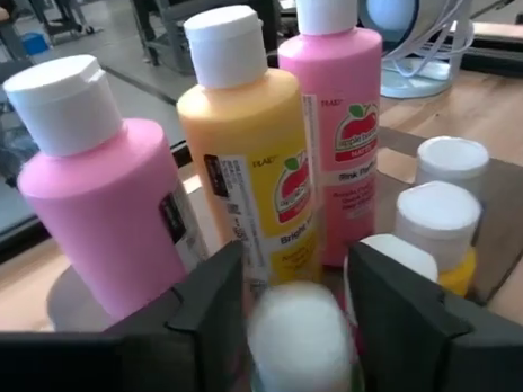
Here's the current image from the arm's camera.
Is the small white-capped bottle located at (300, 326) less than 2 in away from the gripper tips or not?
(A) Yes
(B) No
A
